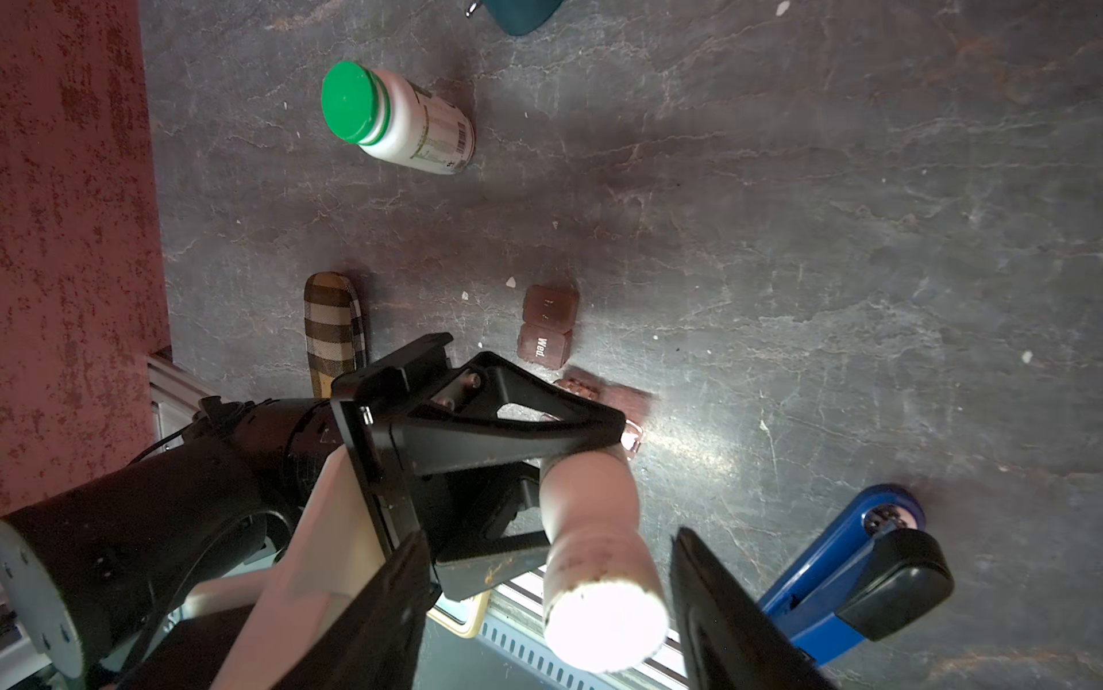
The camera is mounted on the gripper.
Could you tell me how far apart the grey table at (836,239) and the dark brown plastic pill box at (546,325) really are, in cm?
19.6 centimeters
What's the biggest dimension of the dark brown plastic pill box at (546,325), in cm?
5.9 centimeters
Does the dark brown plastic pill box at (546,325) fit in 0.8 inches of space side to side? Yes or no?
No
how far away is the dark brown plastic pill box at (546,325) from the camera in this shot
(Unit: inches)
11.9 inches
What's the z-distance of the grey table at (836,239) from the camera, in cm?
24.1 centimeters
